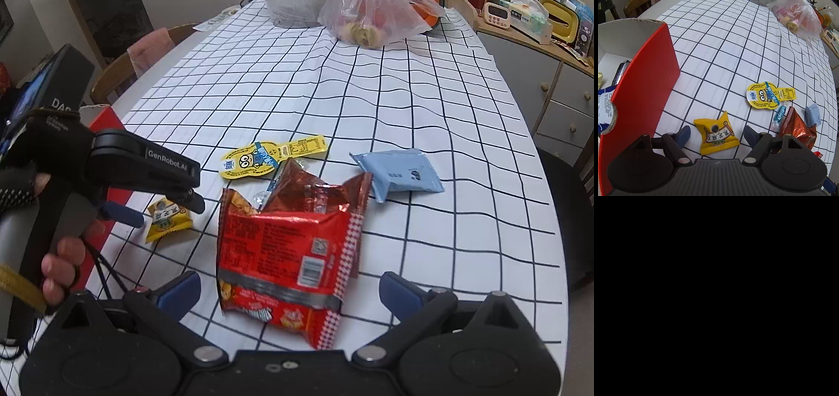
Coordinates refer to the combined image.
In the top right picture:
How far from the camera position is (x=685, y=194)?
3.5cm

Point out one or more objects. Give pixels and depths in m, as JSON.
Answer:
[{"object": "brown packet", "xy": [798, 131], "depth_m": 0.145}]

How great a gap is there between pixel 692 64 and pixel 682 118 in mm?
98

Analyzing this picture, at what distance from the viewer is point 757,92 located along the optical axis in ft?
0.618

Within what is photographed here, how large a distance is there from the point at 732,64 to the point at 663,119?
0.158m

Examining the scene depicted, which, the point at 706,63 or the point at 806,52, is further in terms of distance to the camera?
the point at 806,52

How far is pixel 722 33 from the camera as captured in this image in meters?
0.235

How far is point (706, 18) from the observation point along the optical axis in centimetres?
24.7

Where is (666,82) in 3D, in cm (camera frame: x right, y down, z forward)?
(-7.2, -2.6, 14.7)

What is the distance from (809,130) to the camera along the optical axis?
141 mm

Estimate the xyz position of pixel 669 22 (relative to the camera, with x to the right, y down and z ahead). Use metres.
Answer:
(-0.128, -0.207, 0.227)

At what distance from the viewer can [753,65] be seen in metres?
0.216

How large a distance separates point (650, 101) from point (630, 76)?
0.173 ft

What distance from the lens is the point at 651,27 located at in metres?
0.095

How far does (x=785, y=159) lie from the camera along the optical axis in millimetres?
53

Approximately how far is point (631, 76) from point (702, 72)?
13.3 centimetres

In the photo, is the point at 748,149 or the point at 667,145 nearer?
the point at 667,145

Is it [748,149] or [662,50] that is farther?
[748,149]
